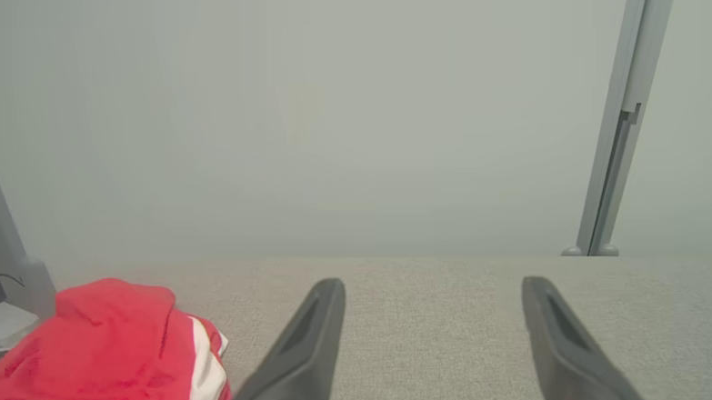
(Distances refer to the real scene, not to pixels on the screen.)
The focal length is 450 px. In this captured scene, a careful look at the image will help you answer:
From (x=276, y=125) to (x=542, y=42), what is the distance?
42.3 centimetres

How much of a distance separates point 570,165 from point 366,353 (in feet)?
1.82

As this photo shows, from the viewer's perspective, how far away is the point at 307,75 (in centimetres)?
70.7

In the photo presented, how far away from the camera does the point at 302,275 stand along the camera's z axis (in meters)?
0.47

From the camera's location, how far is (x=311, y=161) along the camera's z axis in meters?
0.75

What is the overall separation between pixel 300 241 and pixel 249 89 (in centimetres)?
25.1

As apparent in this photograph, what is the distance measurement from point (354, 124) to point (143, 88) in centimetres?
30.3

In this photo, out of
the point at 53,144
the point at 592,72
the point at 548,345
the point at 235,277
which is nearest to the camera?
the point at 548,345

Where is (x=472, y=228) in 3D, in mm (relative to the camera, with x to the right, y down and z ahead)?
(206, 49, 768)

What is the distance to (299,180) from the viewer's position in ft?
2.49

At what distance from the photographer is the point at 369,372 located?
1.045ft

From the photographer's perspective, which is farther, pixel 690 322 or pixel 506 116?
pixel 506 116

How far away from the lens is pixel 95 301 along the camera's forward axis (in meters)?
0.34

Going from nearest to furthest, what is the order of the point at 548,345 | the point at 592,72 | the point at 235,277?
the point at 548,345
the point at 235,277
the point at 592,72

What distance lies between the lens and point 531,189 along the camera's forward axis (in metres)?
0.74

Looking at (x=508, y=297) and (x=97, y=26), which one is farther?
(x=97, y=26)

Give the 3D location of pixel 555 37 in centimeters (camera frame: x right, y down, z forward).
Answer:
(30.0, -24.8, 66.1)

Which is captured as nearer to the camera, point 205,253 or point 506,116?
point 506,116

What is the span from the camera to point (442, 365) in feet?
1.04

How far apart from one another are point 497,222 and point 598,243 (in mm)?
209

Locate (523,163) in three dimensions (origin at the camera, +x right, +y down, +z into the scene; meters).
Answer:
(0.280, -0.064, 0.725)

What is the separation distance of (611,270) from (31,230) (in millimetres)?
880

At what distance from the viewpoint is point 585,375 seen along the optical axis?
68 mm
